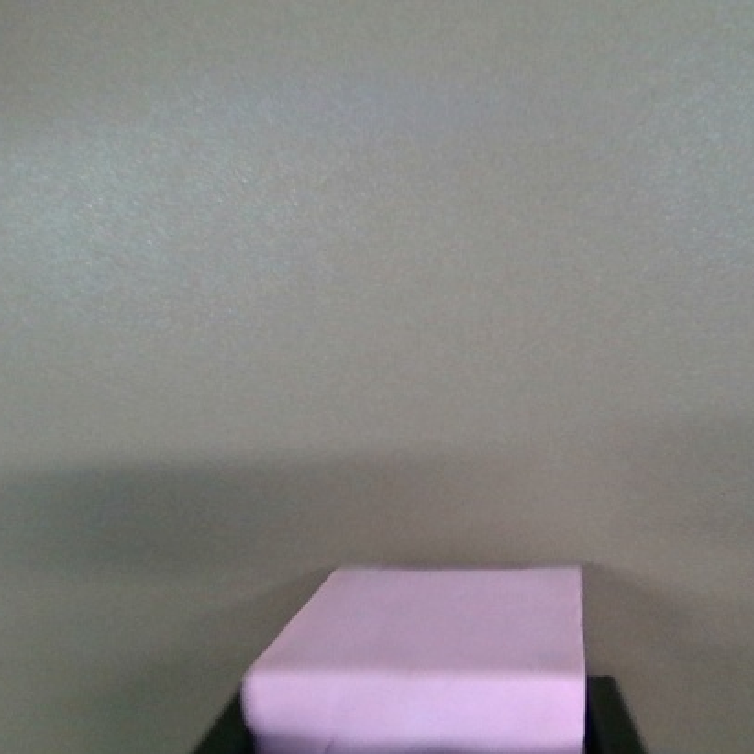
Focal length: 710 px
Tell me how far the end effector's fingertips are from the pink block @ x=417, y=716. I need it in inches.
1.5 inches
